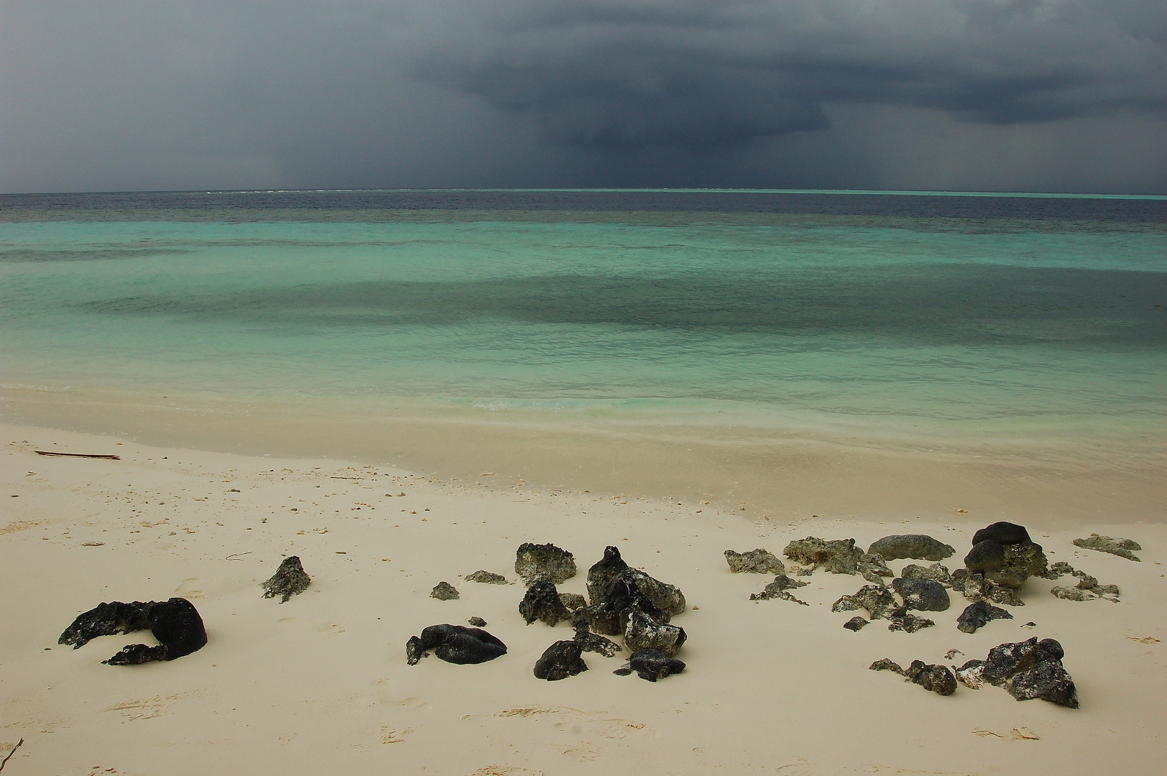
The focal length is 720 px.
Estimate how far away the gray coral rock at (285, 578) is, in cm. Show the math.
Endpoints: (262, 595), (303, 570)
True span ≈ 27.1 cm
Span in the image = √((303 − 262)² + (595 − 570)²) = 48 px
Depth = focal length × true span ÷ span in the image = 720 × 27.1 ÷ 48 = 406.5 cm
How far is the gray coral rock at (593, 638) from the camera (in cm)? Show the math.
Endpoints: (572, 623), (613, 655)
True span ≈ 25.0 cm
Span in the image = √((613 − 572)² + (655 − 623)²) = 52 px
Depth = focal length × true span ÷ span in the image = 720 × 25.0 ÷ 52 = 346.2 cm
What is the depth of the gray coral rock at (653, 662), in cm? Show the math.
Endpoints: (613, 671), (685, 665)
True span ≈ 32.8 cm
Span in the image = √((685 − 613)² + (671 − 665)²) = 72 px
Depth = focal length × true span ÷ span in the image = 720 × 32.8 ÷ 72 = 328.0 cm
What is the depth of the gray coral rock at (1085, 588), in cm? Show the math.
Endpoints: (1051, 589), (1119, 592)
True span ≈ 39.7 cm
Span in the image = √((1119 − 1051)² + (592 − 589)²) = 68 px
Depth = focal length × true span ÷ span in the image = 720 × 39.7 ÷ 68 = 420.4 cm
